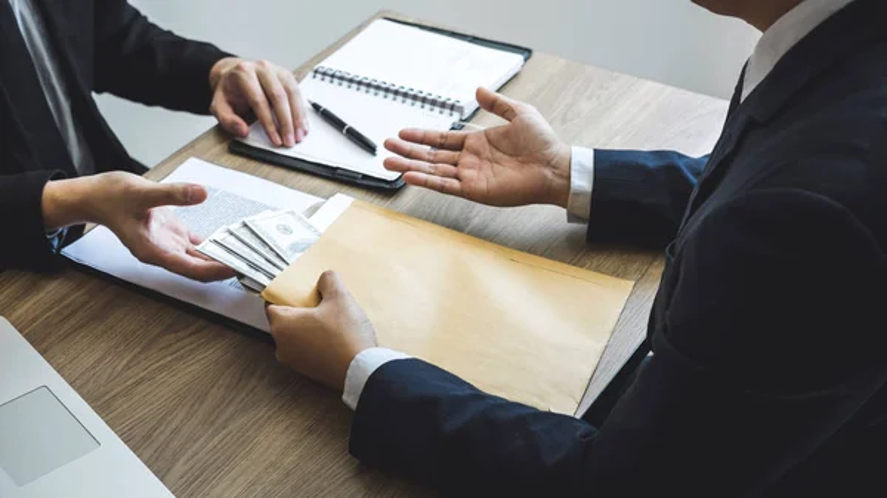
Prompt: Can you tell how far the white paper document at (204, 223) is from the camera?
1. 0.291 meters
2. 1.188 meters
3. 0.588 meters
Response: 2.

Prompt: Depth to the manila envelope at (466, 305), please.
1. 0.646 meters
2. 1.091 meters
Response: 2.

Prompt: Is the surface at (148, 315) in front of the spiral notebook at (388, 96), as seen from the camera?
1. Yes
2. No
Response: 1.

